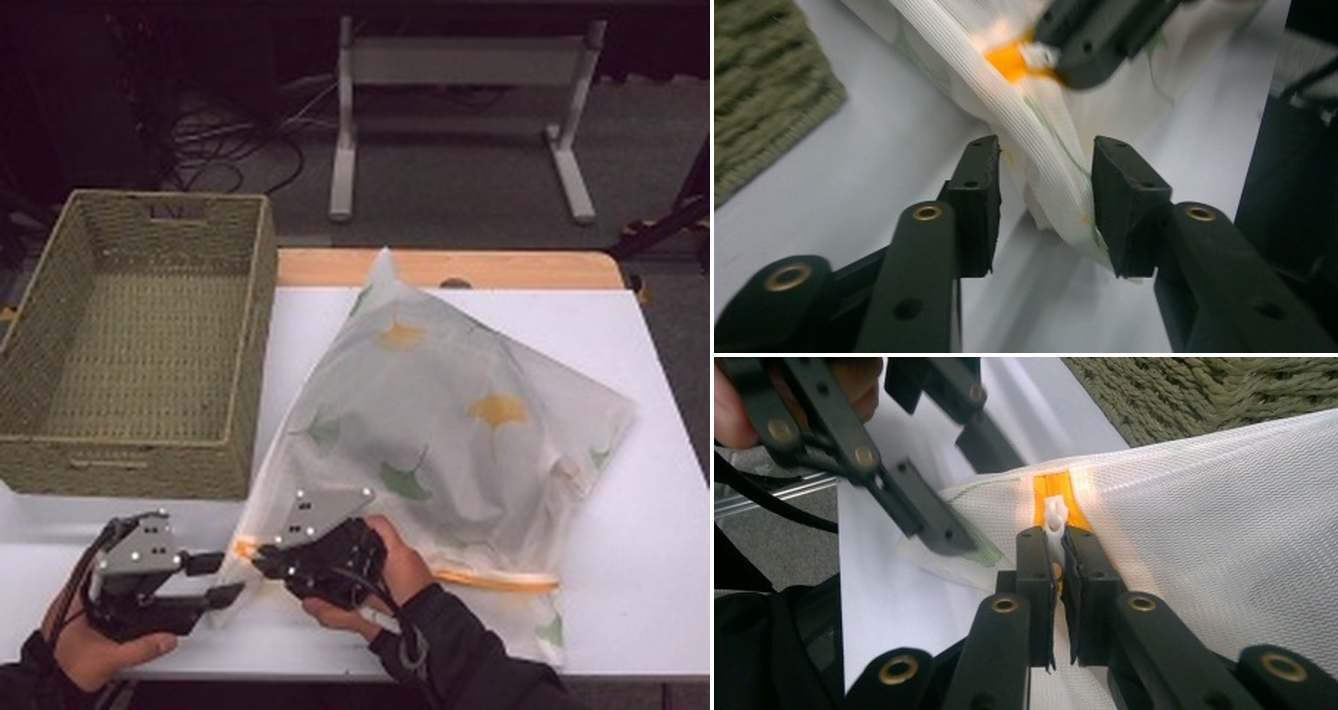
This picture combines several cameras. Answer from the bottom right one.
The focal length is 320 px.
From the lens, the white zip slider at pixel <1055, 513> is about 3.8 inches away.
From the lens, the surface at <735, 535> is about 41.4 inches away.
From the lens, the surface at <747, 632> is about 8.6 inches away.
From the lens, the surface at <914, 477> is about 4.7 inches away.
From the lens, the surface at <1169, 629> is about 2.3 inches away.
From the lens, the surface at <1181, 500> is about 3.5 inches away.
